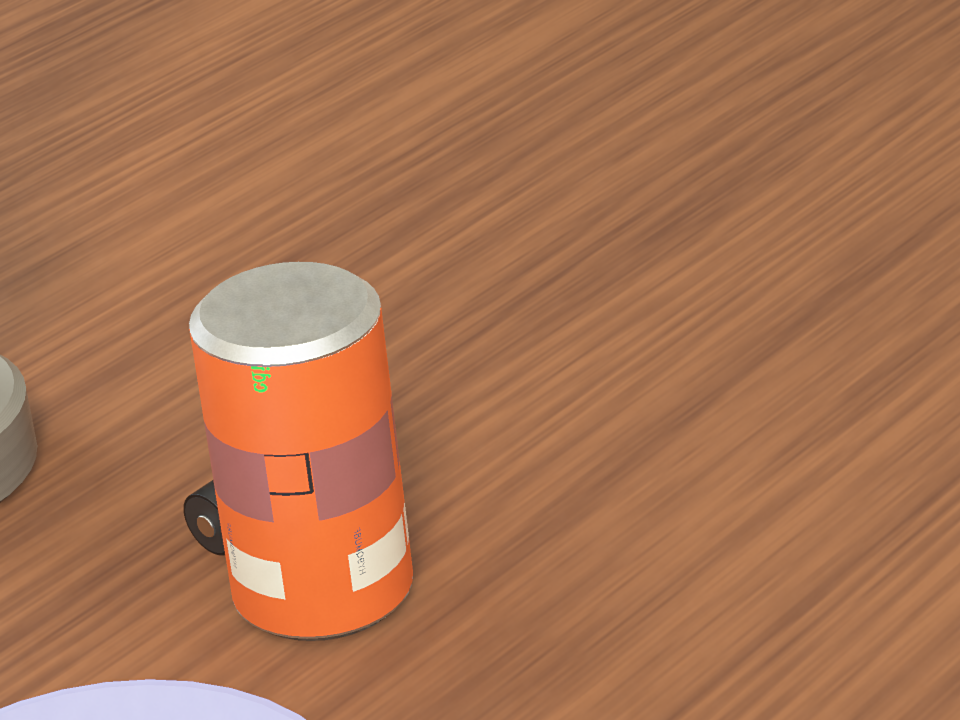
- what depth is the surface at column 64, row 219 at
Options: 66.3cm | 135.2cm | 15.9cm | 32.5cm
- 135.2cm
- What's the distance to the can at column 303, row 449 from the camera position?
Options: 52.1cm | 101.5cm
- 101.5cm
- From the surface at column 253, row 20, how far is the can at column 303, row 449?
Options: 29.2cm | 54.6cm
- 54.6cm
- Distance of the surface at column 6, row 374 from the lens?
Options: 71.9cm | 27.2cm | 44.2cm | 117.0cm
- 117.0cm
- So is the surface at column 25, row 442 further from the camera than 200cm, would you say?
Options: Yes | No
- No
